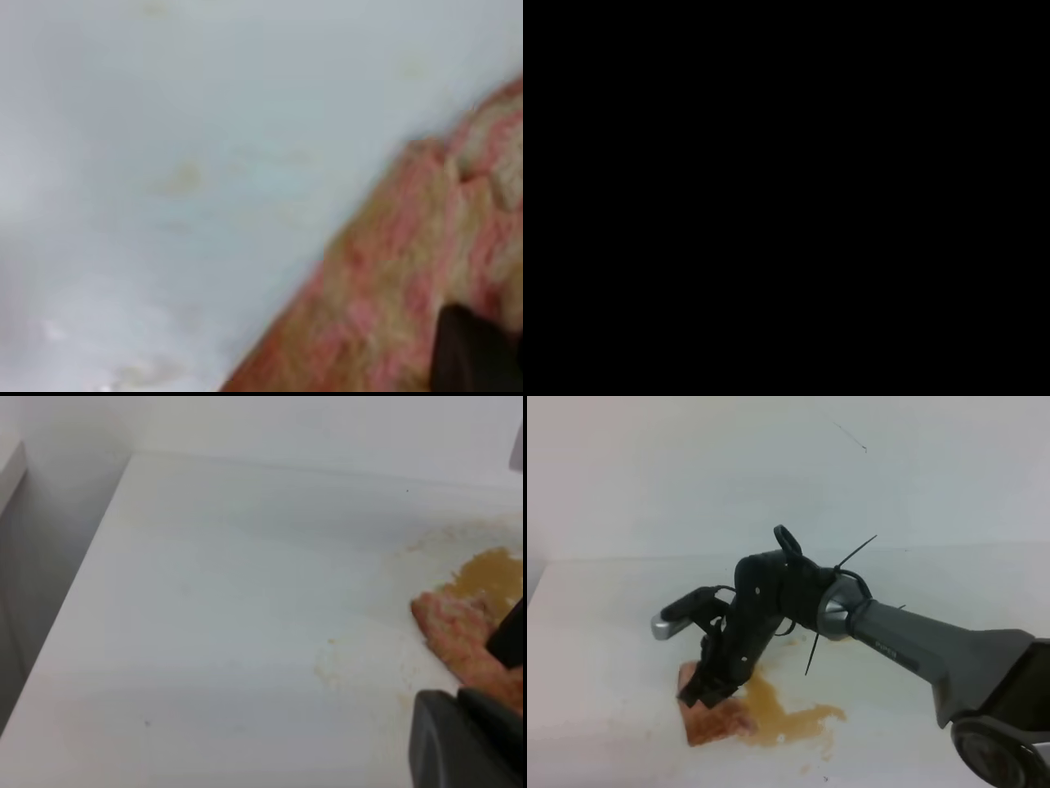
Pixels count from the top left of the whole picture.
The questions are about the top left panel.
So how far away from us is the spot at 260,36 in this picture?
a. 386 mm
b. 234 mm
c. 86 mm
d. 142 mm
d.
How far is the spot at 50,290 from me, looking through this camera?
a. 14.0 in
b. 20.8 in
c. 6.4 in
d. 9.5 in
c.
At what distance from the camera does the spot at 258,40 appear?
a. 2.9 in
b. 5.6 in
b.
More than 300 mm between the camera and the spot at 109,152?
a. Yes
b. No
b.
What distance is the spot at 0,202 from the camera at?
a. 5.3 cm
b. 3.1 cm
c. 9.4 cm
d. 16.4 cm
d.
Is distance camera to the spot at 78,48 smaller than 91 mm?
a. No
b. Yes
a.
